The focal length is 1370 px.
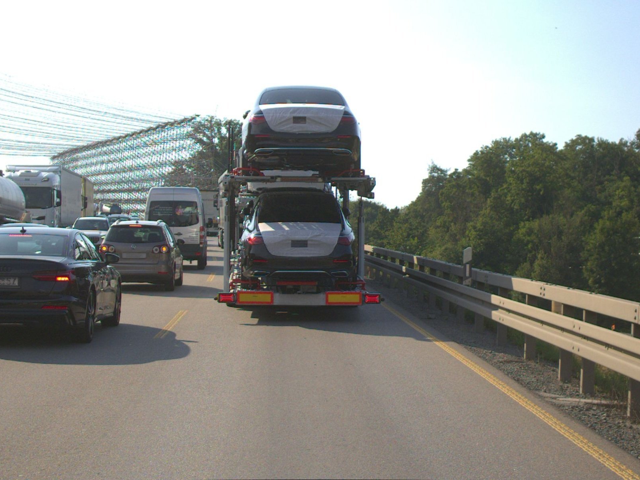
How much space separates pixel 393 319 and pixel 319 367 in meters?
7.29

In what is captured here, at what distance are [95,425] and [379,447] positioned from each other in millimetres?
2233

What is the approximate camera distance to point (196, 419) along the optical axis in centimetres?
1081

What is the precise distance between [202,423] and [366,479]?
2493 millimetres

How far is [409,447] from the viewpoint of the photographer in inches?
372

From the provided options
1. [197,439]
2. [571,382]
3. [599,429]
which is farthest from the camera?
[571,382]

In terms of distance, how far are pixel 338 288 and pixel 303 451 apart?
12.7 metres

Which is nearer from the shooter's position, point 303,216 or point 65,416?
point 65,416

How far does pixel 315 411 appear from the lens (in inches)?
443

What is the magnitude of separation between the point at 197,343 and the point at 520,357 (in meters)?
4.05

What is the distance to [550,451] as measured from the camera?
9340mm

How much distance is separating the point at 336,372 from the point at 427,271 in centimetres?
1239

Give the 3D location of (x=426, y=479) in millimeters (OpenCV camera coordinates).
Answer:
(641, 1439, 8299)

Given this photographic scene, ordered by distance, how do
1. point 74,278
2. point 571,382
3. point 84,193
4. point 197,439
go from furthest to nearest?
point 84,193
point 74,278
point 571,382
point 197,439

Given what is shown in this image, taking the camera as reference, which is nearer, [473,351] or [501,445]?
[501,445]

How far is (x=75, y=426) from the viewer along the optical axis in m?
10.2

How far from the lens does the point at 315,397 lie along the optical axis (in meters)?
12.0

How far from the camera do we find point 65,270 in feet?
52.6

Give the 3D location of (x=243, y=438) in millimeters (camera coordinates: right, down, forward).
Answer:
(-545, 1392, 9683)

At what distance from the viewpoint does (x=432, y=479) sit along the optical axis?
8.27 metres

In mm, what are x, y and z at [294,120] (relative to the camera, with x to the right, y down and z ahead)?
(-392, -1790, 20714)

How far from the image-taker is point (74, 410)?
11121 millimetres

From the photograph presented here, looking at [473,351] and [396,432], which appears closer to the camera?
[396,432]
